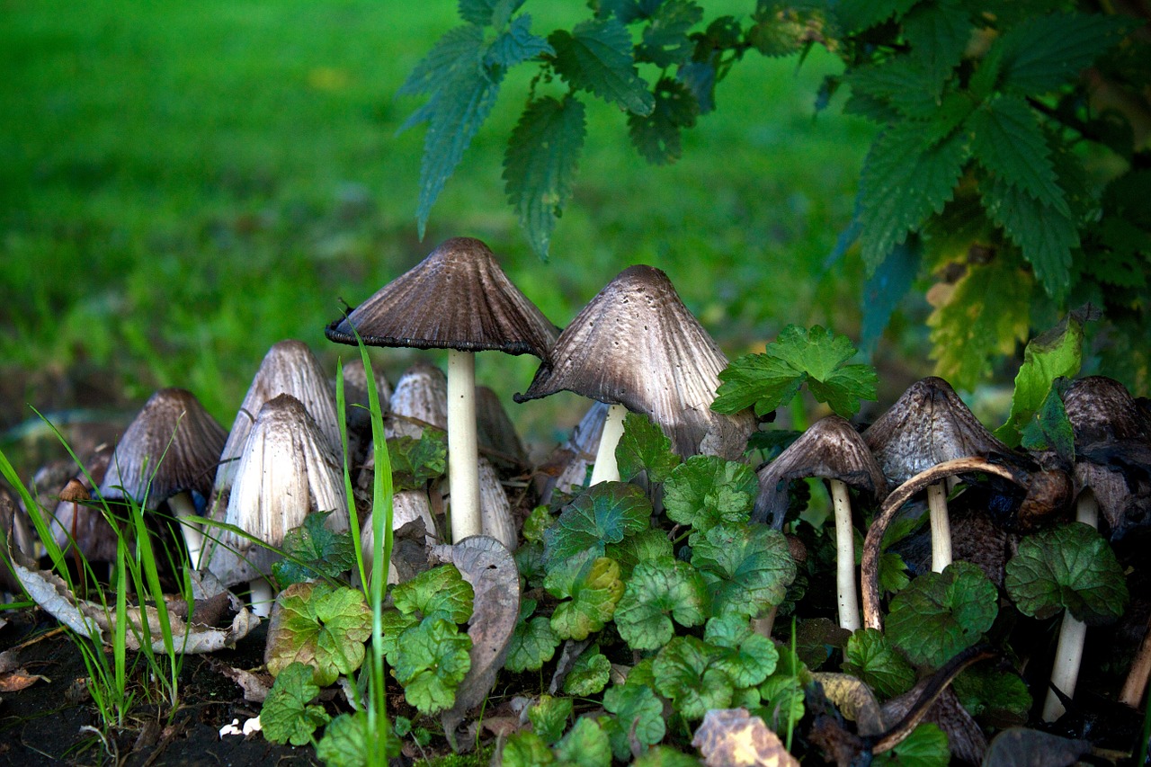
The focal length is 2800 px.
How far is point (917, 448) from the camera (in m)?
0.74
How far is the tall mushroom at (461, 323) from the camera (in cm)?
76.6
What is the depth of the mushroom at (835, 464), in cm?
73.2
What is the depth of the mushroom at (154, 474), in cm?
82.8
